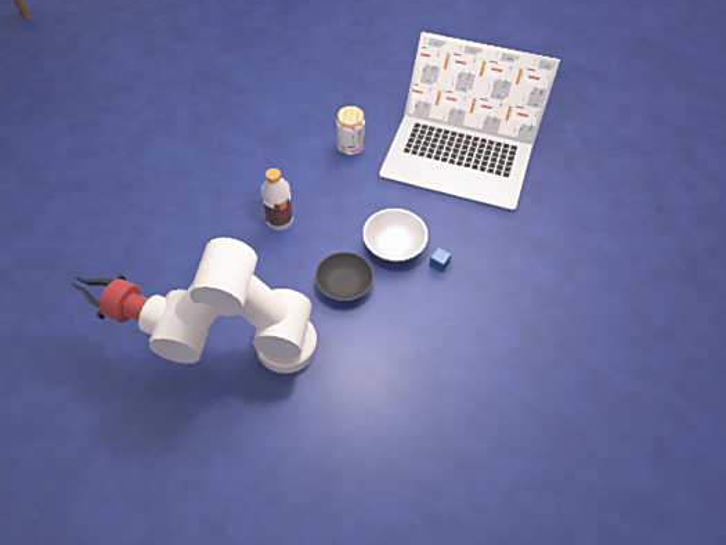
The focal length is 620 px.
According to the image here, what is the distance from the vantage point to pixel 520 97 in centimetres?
152.7

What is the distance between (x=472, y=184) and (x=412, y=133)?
21.7 cm

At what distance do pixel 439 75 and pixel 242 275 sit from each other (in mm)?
818

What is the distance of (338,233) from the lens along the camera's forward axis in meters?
1.413

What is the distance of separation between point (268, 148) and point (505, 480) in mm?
954

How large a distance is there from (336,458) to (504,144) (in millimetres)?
884

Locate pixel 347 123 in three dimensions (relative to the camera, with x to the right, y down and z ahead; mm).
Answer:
(-37, -351, 1468)

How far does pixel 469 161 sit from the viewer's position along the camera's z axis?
152.8cm

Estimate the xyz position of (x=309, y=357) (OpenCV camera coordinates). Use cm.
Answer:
(-10.6, 16.7, 120.5)

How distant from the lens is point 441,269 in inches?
52.96

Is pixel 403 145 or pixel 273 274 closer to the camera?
pixel 273 274

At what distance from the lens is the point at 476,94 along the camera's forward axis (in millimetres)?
1551

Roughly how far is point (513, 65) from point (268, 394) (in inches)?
37.84

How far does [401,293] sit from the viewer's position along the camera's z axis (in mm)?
1324

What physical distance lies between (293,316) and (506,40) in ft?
3.759

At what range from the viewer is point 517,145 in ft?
5.123

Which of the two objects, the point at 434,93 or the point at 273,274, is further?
the point at 434,93

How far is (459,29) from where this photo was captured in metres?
1.845

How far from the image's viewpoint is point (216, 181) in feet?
4.904

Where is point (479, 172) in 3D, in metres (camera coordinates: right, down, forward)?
(0.278, -0.241, 1.510)
